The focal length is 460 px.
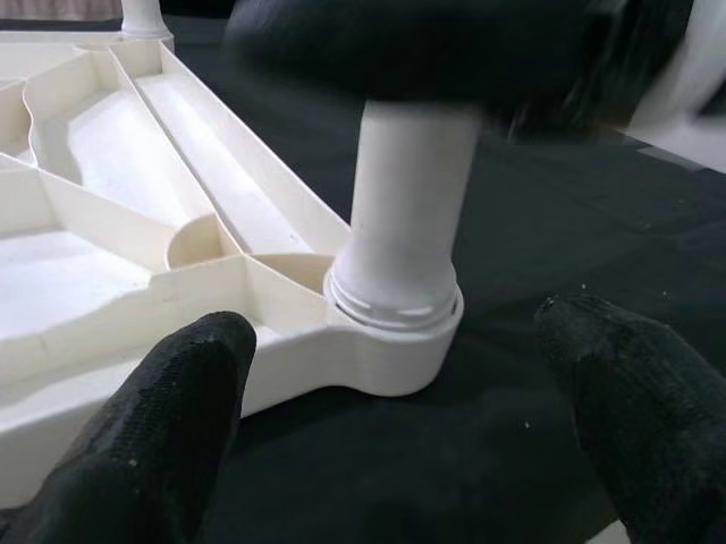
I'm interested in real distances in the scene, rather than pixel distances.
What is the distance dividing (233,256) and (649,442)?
159 mm

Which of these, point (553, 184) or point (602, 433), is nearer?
point (602, 433)

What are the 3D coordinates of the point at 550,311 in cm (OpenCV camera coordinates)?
(3.9, 0.8, 9.8)

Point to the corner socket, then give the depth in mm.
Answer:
[391,341], 173 mm

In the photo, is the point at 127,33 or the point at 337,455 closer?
the point at 337,455

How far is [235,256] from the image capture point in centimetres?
19.0

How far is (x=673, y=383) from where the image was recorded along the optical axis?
6.6cm

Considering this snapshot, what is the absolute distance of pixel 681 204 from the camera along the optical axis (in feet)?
1.365

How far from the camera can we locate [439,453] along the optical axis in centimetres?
18.2

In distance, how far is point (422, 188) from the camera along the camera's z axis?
144 millimetres

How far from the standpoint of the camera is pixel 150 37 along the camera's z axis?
0.481m

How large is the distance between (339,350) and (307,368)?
0.046 ft

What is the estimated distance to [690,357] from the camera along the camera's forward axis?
6.9 cm

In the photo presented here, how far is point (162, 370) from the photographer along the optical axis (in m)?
0.071

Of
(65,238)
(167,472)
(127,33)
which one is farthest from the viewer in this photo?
(127,33)

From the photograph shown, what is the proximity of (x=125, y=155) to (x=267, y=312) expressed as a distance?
20.5 cm

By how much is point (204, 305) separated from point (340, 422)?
0.075 metres

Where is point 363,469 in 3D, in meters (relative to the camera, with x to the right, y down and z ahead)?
(-0.001, 0.073, 0.172)
